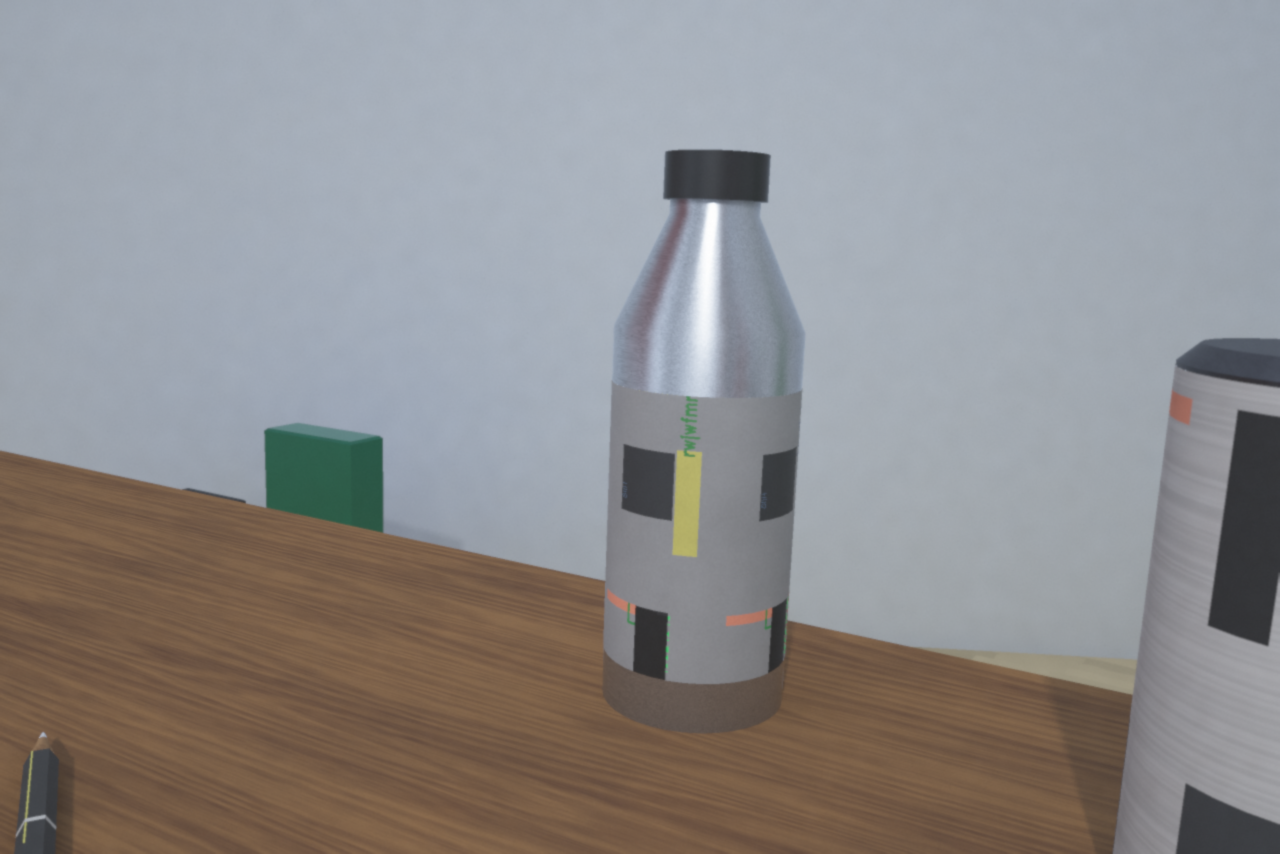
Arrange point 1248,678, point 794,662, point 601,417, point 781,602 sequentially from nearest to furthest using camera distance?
point 1248,678, point 781,602, point 794,662, point 601,417

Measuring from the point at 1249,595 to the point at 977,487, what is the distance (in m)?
2.727

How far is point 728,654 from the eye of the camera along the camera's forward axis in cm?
29.8

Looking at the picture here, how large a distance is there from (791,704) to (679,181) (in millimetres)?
159

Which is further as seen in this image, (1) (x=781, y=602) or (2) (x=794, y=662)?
(2) (x=794, y=662)

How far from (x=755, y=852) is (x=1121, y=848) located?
7.8 centimetres

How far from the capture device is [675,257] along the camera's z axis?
0.290 m

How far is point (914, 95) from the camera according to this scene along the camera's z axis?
2.632m

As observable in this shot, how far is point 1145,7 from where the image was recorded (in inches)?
100.95

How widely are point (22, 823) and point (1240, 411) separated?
264mm

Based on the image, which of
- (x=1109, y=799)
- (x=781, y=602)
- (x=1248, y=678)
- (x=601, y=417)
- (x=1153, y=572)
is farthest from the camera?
(x=601, y=417)

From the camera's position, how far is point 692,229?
290mm

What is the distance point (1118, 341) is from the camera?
2.708 m

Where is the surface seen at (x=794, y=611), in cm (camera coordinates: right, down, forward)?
(42.3, 50.5, 288.7)

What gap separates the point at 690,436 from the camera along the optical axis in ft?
0.937

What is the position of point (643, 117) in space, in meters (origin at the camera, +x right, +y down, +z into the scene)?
(0.009, -0.787, 2.681)

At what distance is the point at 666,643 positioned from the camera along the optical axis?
29.7cm

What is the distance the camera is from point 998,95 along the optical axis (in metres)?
2.620

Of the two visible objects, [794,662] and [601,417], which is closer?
[794,662]

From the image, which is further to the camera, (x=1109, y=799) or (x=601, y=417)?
(x=601, y=417)

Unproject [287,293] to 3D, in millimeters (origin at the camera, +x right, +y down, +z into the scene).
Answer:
(-941, -356, 2816)

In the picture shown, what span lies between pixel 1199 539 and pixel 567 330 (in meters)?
2.622

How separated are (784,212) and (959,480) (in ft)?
2.773
